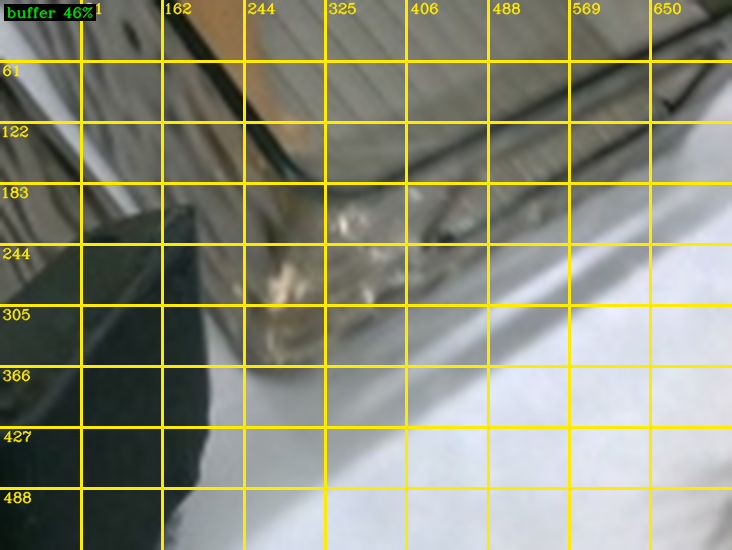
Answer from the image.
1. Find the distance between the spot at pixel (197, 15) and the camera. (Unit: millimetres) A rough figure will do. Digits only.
254
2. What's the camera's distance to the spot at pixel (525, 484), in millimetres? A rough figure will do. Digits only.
222
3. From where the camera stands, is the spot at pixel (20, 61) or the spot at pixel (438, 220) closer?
spot at pixel (438, 220)
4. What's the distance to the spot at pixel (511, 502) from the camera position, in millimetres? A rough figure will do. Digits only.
219
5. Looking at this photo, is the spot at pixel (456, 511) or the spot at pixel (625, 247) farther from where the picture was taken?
spot at pixel (625, 247)
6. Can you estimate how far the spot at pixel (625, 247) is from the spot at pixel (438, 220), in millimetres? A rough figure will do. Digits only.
85
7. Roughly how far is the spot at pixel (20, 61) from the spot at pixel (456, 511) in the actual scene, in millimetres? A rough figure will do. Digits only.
149
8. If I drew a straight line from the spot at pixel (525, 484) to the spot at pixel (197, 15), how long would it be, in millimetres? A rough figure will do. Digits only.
141
